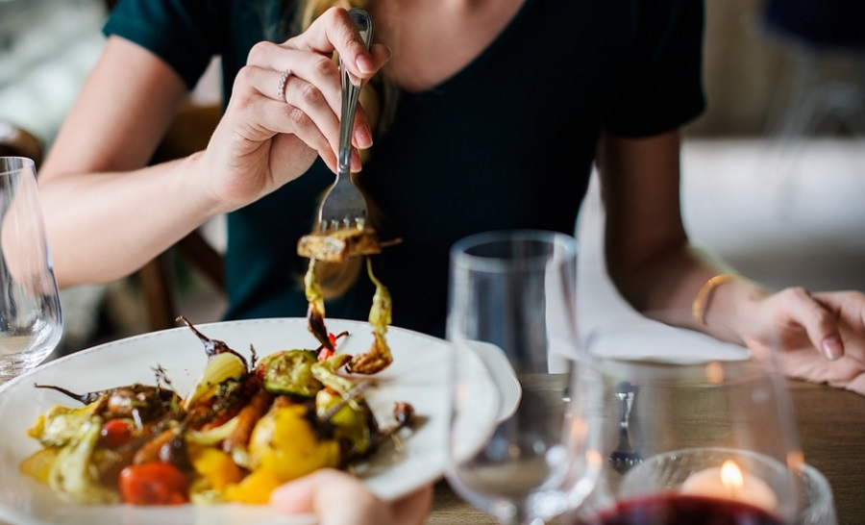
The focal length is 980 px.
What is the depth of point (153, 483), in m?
0.584
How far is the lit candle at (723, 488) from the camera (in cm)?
51.1
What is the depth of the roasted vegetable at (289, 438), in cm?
59.0
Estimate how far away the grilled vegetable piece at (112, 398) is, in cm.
67.6
